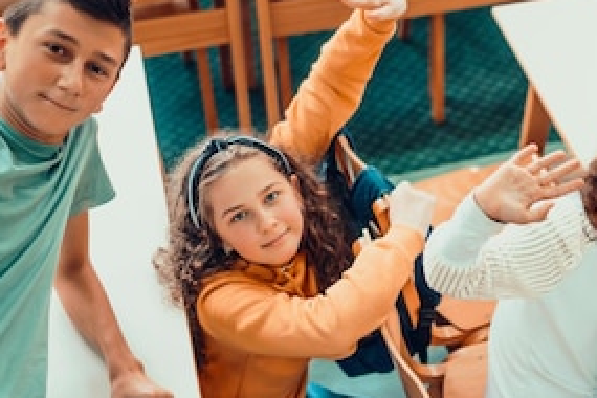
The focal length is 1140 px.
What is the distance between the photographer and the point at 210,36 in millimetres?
2781

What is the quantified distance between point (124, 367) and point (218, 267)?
0.21 meters

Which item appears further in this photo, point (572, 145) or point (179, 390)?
point (572, 145)

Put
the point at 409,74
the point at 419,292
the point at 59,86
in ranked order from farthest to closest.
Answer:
the point at 409,74
the point at 419,292
the point at 59,86

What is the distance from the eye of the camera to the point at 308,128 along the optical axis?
6.43 feet

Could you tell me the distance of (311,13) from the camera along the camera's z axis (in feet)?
9.15

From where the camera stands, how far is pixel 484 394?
6.18ft

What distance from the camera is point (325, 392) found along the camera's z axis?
2.00 metres

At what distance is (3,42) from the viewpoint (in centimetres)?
159

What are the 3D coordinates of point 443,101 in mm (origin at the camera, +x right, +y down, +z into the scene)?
(385, -260, 3035)

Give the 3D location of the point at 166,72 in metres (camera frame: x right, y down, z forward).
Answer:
(-0.37, -0.36, 3.29)

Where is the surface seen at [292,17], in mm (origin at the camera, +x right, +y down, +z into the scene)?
(-13, -437, 2787)

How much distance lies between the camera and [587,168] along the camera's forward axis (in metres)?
1.69

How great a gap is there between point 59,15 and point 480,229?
630 mm

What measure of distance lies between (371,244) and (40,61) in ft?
1.75

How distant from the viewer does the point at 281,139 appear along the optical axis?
1988 millimetres

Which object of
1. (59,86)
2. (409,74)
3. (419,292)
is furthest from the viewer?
(409,74)

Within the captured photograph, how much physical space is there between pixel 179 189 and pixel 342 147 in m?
0.29

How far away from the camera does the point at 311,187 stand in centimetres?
182

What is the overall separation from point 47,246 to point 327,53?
0.62 meters

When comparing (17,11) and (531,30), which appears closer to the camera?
(17,11)

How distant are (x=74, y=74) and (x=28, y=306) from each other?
12.4 inches

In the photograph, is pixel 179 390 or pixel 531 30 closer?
pixel 179 390
